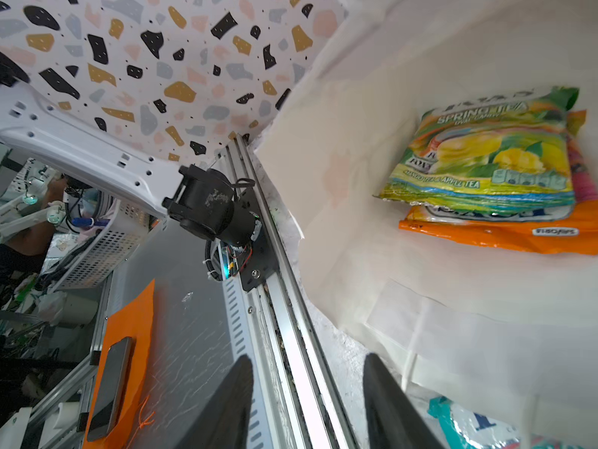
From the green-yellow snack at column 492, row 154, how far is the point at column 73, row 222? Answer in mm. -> 897 mm
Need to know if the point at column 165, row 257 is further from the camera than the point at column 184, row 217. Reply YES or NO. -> YES
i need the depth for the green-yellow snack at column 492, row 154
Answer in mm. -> 210 mm
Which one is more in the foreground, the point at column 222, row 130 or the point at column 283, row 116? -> The point at column 283, row 116
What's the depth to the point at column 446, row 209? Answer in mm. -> 217 mm
